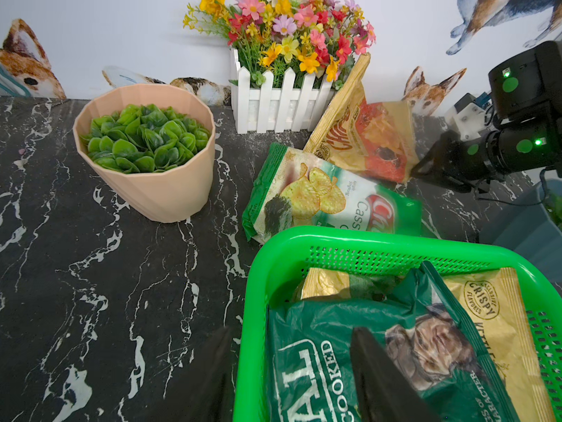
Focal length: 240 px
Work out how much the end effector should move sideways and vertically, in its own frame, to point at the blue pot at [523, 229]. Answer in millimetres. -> Right 334 millimetres, then down 95 millimetres
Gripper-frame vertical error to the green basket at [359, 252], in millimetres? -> Down 82 millimetres
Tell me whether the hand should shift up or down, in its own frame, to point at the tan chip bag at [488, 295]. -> Down
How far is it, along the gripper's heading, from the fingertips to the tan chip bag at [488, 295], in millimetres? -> About 149 millimetres
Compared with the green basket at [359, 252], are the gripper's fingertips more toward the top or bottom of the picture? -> Bottom
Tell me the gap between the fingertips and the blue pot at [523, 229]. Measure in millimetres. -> About 416 millimetres
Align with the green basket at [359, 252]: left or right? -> Right
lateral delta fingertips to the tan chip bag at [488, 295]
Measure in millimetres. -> Right 237 millimetres
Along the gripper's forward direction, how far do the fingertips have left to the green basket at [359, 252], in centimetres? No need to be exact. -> About 16 centimetres
